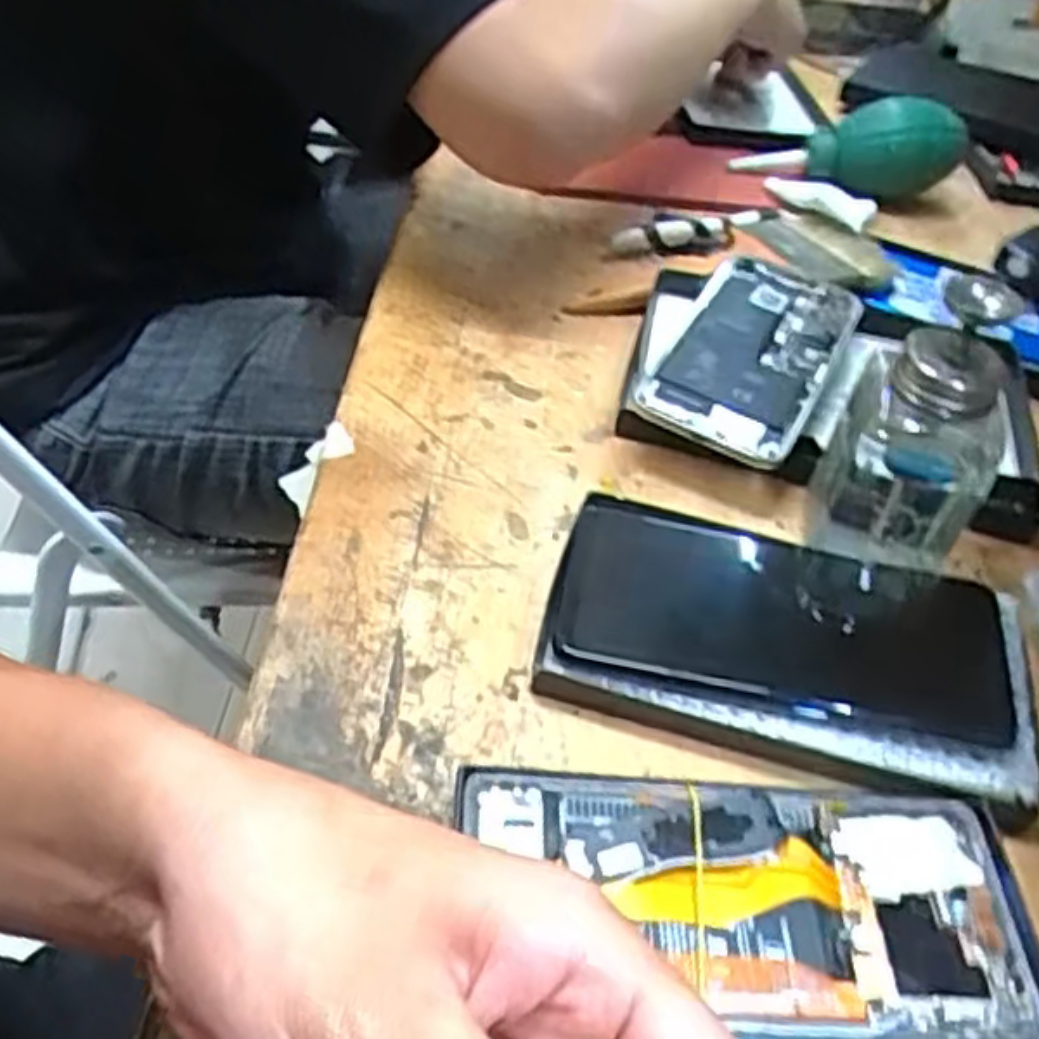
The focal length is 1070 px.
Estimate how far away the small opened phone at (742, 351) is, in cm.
50.7
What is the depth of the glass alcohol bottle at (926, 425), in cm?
42.0
